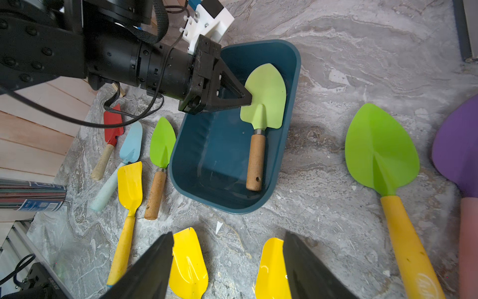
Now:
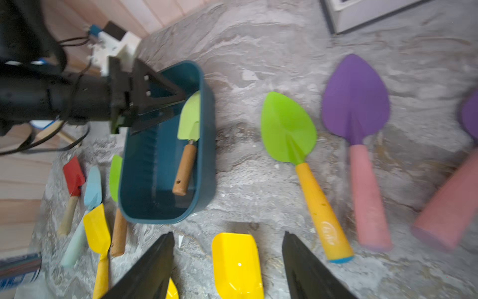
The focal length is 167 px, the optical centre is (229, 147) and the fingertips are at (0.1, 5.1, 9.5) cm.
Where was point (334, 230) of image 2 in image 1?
[435, 289]
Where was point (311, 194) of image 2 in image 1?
[407, 237]
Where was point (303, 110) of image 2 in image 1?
[408, 138]
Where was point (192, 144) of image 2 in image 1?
[261, 134]
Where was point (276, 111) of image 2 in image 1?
[370, 128]
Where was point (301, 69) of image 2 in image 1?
[411, 88]
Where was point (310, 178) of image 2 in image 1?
[404, 217]
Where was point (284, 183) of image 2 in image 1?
[359, 209]
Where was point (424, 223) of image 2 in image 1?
out of view
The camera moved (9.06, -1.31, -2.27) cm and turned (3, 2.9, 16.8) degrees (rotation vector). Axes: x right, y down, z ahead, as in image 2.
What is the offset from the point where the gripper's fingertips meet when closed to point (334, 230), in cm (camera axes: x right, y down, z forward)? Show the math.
Same point in image 1: (435, 289)
Lens distortion: small
Without the rotation = (435, 289) rotated by (-3, -2.9, -16.8) degrees = (453, 231)
Shift in x = 453 − 334 = 119 px
Pixels from centre = 453 − 229 = 224 px
Depth = (focal length × move right − pixels from centre × move ahead) / shift = (167 × 9.06 − 224 × (-2.27)) / 119 = (1513.02 − (-508.48)) / 119 = 2021.5 / 119 = 17.0 cm
Right of the camera ≈ 10.8 cm
Down from the camera ≈ 7.9 cm
Offset = (right, down, depth) − fingertips = (10.8, 7.9, 17.0) − (0.1, 5.1, 9.5) = (10.7, 2.8, 7.5) cm
If I closed now, would that point be between the fingertips? no
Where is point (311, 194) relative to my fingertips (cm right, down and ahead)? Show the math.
Same point in image 1: (407, 237)
Lens distortion: small
Without the rotation = (407, 237) rotated by (-3, -2.9, -16.8) degrees = (412, 190)
Shift in x = 412 − 311 = 101 px
Pixels from centre = 412 − 229 = 183 px
Depth = (focal length × move right − pixels from centre × move ahead) / shift = (167 × 9.06 − 183 × (-2.27)) / 101 = (1513.02 − (-415.41)) / 101 = 1928.43 / 101 = 19.1 cm
Right of the camera ≈ 9.3 cm
Down from the camera ≈ 5.1 cm
Offset = (right, down, depth) − fingertips = (9.3, 5.1, 19.1) − (0.1, 5.1, 9.5) = (9.2, 0.0, 9.6) cm
If I closed now, would that point be between the fingertips? no
